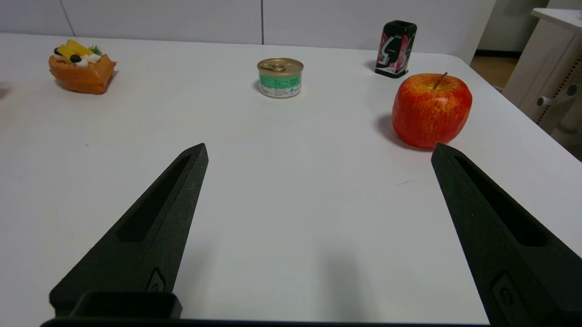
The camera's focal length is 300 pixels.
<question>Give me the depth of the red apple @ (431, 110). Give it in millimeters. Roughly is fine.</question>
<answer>In camera coordinates, the red apple @ (431, 110) has a depth of 289 millimeters.</answer>
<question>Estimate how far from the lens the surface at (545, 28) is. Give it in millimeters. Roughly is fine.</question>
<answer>The distance between the camera and the surface at (545, 28) comes out to 1132 millimeters.</answer>
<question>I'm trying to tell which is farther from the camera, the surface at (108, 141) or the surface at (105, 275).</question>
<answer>Between the surface at (108, 141) and the surface at (105, 275), the more distant from the lens is the surface at (108, 141).</answer>
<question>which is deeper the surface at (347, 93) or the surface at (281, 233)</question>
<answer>Measured from the camera, the farther of the surface at (347, 93) and the surface at (281, 233) is the surface at (347, 93).</answer>
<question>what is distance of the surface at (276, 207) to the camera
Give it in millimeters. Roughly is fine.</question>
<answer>In camera coordinates, the surface at (276, 207) has a depth of 261 millimeters.</answer>
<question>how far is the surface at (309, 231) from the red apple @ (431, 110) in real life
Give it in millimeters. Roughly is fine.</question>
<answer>As the crow flies, the red apple @ (431, 110) to the surface at (309, 231) is 170 millimeters.</answer>
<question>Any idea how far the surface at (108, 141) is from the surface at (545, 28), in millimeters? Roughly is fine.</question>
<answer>A straight line from the surface at (108, 141) to the surface at (545, 28) would be 1515 millimeters long.</answer>
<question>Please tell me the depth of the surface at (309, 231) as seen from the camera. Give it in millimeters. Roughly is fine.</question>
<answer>The surface at (309, 231) is at a depth of 240 millimeters.</answer>
